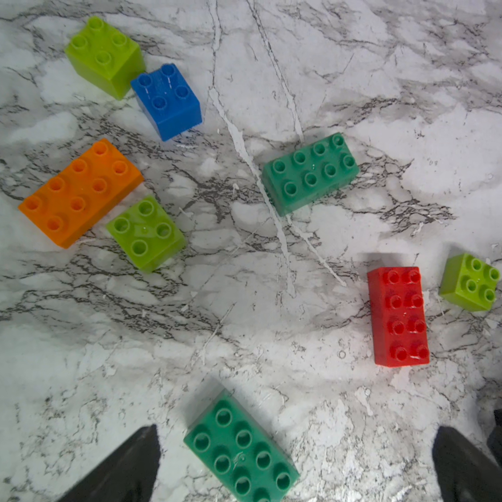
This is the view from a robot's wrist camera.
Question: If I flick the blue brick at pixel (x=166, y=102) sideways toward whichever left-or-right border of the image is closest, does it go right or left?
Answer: left

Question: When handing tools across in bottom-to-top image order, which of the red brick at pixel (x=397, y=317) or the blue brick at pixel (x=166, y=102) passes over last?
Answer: the blue brick

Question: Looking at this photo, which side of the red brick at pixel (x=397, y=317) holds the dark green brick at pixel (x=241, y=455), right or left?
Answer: left

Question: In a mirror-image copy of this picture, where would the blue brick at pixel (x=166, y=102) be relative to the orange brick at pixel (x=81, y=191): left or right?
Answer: left

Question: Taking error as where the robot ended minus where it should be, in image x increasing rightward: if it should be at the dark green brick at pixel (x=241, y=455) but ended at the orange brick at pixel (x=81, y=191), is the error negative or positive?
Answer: negative

